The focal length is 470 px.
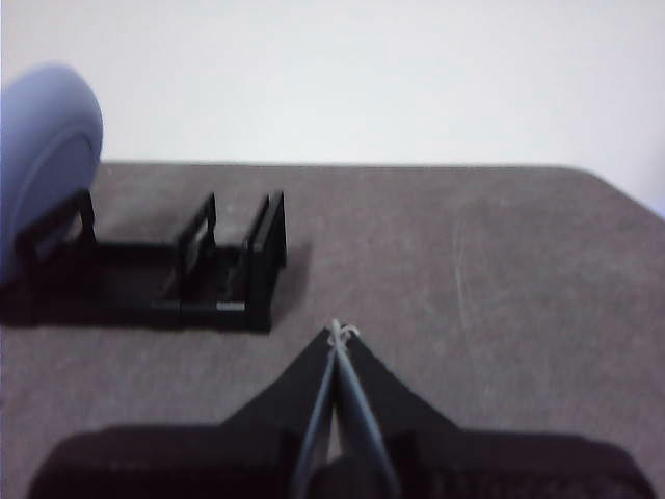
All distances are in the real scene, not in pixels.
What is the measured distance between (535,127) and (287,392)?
75.4 cm

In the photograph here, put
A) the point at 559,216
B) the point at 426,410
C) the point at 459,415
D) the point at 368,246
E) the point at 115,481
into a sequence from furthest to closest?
the point at 559,216 > the point at 368,246 > the point at 459,415 > the point at 426,410 > the point at 115,481

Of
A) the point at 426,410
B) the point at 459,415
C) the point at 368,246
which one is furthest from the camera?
the point at 368,246

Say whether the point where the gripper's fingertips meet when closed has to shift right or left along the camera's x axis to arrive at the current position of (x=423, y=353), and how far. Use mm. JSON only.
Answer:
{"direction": "right", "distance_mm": 62}

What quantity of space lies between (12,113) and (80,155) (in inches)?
3.76

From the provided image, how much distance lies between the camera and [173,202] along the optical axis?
2.009ft

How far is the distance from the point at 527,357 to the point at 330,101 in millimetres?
513

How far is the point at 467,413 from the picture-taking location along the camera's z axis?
0.301 metres

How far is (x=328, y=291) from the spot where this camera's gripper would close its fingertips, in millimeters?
294

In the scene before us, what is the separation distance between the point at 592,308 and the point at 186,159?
62.6cm

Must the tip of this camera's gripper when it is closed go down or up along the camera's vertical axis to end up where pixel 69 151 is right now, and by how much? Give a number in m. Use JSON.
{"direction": "up", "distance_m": 0.104}

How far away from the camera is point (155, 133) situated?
0.750 meters

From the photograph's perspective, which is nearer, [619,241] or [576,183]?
[619,241]

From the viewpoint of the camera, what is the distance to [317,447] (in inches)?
3.74

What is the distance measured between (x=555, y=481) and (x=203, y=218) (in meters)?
0.400

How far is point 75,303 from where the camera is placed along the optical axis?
1.209 ft

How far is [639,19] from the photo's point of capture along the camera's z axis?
2.194 ft

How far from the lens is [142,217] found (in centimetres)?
56.8

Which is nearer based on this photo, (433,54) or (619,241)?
(619,241)

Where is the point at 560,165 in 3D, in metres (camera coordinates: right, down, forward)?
(0.358, -0.134, 0.767)

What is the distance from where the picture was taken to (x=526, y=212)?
0.598 meters

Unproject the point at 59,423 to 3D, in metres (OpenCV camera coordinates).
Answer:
(-0.172, 0.108, 0.288)

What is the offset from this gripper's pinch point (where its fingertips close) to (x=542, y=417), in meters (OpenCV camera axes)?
(0.128, 0.082, 0.165)

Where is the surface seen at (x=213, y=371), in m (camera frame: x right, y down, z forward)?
(-0.090, 0.088, 0.333)

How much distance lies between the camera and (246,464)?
5.3 cm

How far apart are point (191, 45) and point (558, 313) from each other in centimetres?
61.3

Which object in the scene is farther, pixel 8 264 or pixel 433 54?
pixel 433 54
